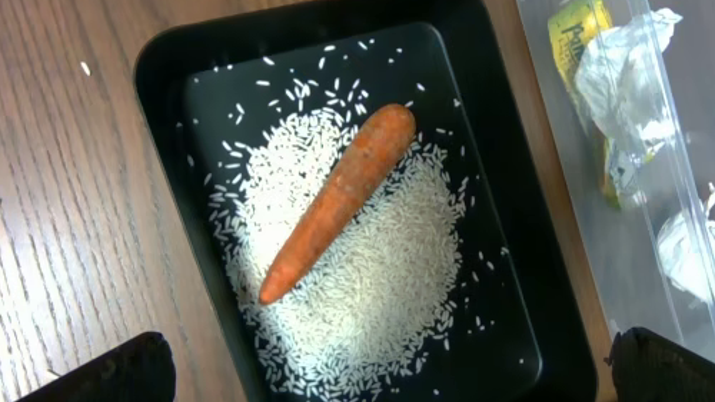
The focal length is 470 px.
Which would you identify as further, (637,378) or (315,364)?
(315,364)

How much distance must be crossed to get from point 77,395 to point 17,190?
20.3cm

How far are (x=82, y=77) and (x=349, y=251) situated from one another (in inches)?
6.44

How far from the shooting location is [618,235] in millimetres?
286

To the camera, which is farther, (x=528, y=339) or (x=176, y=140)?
(x=528, y=339)

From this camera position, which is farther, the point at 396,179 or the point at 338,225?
the point at 396,179

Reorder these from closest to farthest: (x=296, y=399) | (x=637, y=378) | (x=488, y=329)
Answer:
(x=637, y=378), (x=296, y=399), (x=488, y=329)

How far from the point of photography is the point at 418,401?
0.920 feet

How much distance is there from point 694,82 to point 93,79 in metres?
0.390

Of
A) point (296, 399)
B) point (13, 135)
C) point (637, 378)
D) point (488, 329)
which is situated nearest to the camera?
point (637, 378)

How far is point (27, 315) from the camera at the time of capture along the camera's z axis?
232 millimetres

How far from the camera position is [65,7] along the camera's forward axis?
23.7cm

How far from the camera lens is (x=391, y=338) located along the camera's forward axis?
0.276 meters

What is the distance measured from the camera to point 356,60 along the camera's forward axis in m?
0.274

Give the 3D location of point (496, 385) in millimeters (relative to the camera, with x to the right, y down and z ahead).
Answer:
(90, 119, 295)

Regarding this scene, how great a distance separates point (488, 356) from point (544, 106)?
0.564 feet

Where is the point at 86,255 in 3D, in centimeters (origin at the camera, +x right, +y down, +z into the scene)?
(-13.4, 2.7, 23.9)

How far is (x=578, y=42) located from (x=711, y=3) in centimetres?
11.6

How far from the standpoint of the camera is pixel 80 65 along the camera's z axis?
0.784 feet

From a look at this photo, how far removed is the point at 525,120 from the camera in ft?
1.007

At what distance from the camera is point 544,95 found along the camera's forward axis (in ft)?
1.016

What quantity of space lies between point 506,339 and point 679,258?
0.113 meters

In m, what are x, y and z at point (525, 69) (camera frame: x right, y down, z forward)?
(0.115, -0.090, 0.308)
